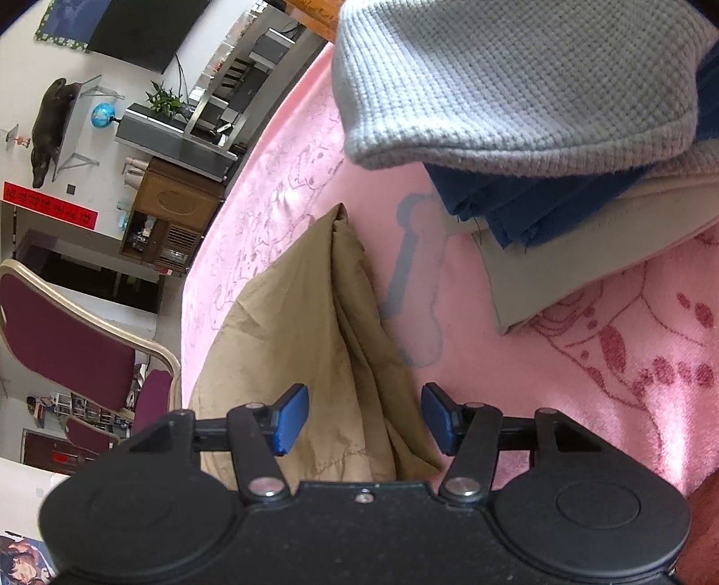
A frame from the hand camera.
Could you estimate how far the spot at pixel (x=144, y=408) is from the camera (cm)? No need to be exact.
roughly 58 cm

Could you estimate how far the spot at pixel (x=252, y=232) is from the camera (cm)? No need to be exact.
roughly 41 cm

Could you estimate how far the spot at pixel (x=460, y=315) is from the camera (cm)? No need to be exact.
roughly 16 cm

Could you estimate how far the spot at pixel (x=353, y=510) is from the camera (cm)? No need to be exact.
roughly 5 cm

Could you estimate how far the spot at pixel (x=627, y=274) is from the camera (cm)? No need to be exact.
roughly 10 cm

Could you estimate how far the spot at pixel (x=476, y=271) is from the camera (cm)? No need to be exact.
roughly 16 cm

